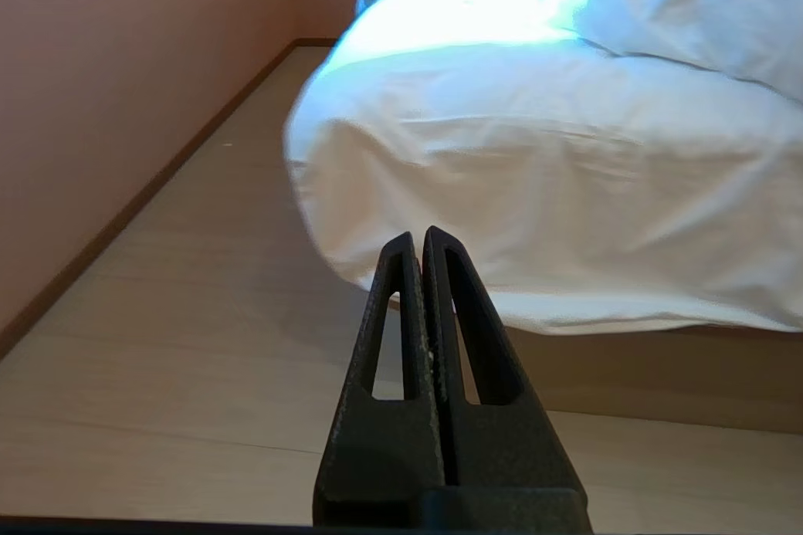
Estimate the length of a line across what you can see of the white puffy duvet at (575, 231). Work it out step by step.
True span: about 34.1 cm
Edges: (549, 333), (622, 57)
Apparent span = sqrt((622 - 549)^2 + (333 - 57)^2) = 285 px
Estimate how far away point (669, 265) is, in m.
0.590
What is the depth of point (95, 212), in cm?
129.8
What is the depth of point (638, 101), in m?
0.541
